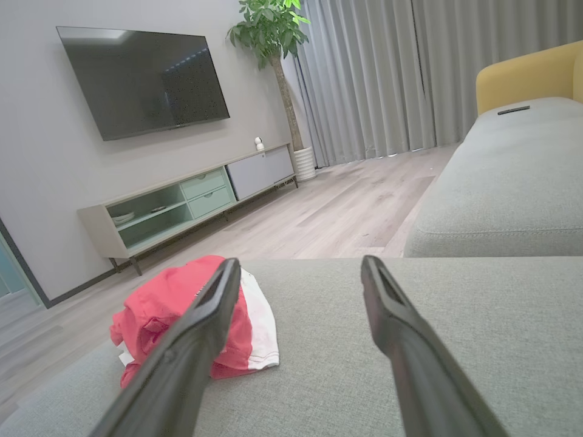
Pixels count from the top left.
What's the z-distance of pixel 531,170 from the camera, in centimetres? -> Roughly 65.5 centimetres from the viewpoint.
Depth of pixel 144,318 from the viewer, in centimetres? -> Maybe 29.2 centimetres.
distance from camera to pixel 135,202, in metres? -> Looks like 2.087 metres.
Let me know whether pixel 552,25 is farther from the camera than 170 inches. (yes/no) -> no
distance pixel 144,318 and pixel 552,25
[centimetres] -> My estimate is 382.9 centimetres.
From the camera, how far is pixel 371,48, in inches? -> 137.2 inches or so.
